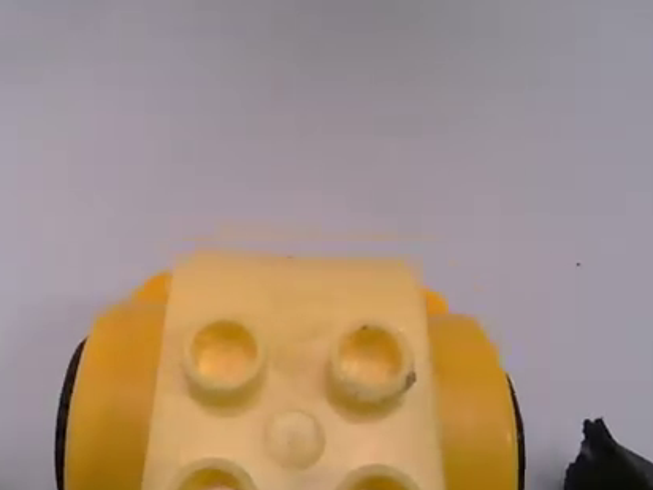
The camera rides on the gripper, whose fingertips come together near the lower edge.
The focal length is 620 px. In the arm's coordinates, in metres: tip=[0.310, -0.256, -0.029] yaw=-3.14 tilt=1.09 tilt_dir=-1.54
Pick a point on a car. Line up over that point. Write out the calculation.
Car: at (294, 440)
Where the gripper would land: (262, 471)
Error right in the image ≈ 0.005 m
Error up in the image ≈ -0.005 m (as if seen from straight overhead; perspective puts the point's pixel above the landing spot)
Image right, in the arm's axes = (cos(yaw), sin(yaw)) = (cos(-3.14), sin(-3.14)) = (-1.000, -0.002)
Image up, in the arm's axes = (-sin(yaw), cos(yaw)) = (0.002, -1.000)
Move = error right × image right + error up × image up = 0.005 × (-1.000, -0.002) + (-0.005) × (0.002, -1.000) = (-0.005, 0.005) m
Target = tip + move = (0.310, -0.256) + (-0.005, 0.005) = (0.305, -0.251) m
Length of the move = √((-0.005)² + 0.005²) = 0.007 m
Lined up before the move (within 0.02 m)? 0.007 < 0.02, so yes
